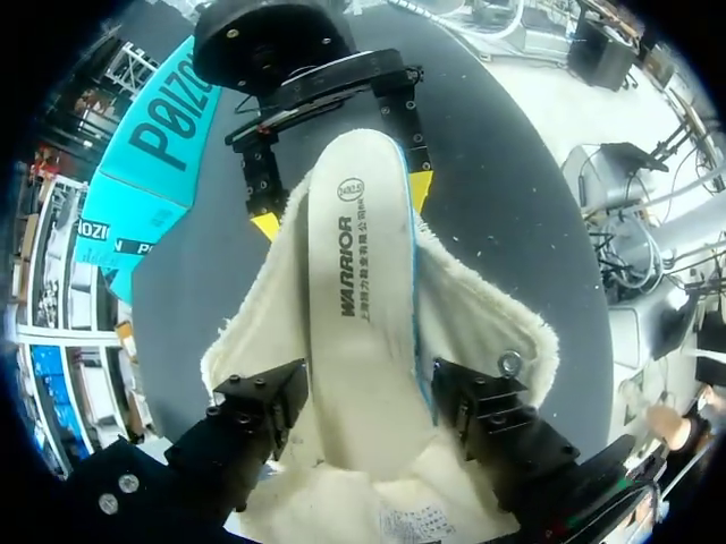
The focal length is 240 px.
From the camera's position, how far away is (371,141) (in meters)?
0.110

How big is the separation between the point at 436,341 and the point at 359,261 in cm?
5.1

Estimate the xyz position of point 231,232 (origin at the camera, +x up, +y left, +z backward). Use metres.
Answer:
(0.045, 0.134, -0.202)

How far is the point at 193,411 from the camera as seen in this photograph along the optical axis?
7.92 inches

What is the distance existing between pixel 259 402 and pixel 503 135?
0.757ft

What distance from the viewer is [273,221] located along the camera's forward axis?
0.140 meters

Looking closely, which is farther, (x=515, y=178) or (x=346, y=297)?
(x=515, y=178)

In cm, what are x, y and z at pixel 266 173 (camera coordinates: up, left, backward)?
(6.9, 6.8, -13.5)

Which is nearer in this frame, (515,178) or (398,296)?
(398,296)

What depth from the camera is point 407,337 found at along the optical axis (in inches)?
4.04

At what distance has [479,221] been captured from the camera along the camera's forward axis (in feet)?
0.482

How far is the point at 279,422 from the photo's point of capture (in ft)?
0.239

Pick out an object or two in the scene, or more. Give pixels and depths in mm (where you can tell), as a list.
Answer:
- cream fleece-lined shoe (491, 329)
- white foam insole (361, 260): 112 mm

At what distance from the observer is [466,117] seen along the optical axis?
157 millimetres

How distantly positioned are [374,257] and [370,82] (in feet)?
0.329

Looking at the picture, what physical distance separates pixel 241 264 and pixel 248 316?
12.3 cm

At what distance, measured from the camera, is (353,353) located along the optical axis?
109mm
